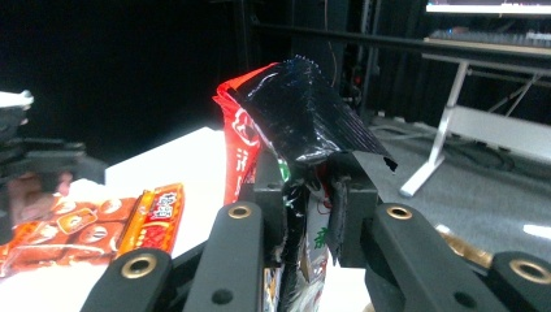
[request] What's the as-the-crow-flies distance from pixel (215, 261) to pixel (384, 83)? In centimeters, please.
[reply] 235.6 cm.
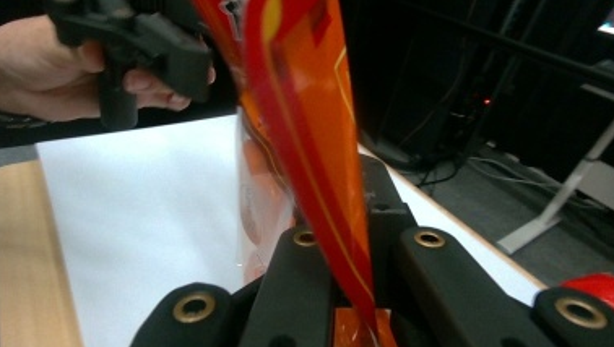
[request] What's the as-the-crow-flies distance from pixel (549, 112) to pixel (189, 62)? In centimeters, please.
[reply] 226.3 cm.
